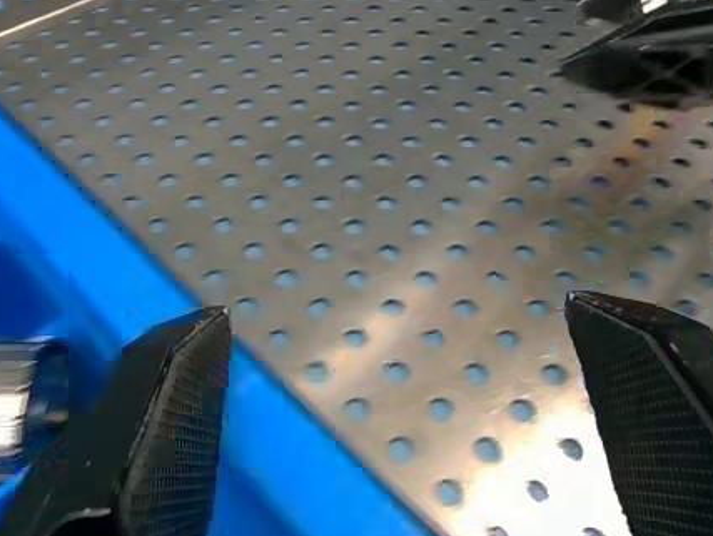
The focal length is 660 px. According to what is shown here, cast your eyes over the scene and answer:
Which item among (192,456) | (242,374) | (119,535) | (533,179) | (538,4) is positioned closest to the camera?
(119,535)

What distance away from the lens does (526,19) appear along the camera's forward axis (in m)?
0.290

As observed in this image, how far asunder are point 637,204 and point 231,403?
0.172 meters

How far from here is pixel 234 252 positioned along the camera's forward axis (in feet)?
0.670

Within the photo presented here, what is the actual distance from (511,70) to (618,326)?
199 millimetres

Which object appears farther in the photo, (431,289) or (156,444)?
(431,289)

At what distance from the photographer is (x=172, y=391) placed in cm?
7.6

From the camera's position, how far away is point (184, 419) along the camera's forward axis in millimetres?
81

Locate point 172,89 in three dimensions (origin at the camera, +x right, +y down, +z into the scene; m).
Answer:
(-0.073, -0.071, 0.257)

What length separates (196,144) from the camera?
0.770 ft

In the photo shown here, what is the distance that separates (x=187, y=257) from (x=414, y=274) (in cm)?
7.0

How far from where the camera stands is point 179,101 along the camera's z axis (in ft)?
0.821

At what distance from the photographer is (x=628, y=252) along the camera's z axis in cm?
21.0

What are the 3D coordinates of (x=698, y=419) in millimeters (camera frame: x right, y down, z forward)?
(36, 16, 71)

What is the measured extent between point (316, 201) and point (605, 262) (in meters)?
0.094

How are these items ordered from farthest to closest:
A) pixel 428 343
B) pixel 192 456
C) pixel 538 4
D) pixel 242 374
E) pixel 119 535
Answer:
pixel 538 4, pixel 428 343, pixel 242 374, pixel 192 456, pixel 119 535

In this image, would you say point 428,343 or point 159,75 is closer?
point 428,343

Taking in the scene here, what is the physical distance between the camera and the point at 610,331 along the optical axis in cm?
9.3

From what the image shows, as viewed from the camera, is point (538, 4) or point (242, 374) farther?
point (538, 4)

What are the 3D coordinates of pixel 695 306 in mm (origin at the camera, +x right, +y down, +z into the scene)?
(100, 11, 198)

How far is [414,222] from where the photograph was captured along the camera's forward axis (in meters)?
0.215

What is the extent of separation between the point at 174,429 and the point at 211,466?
0.066 ft

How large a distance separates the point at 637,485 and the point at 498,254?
0.124m
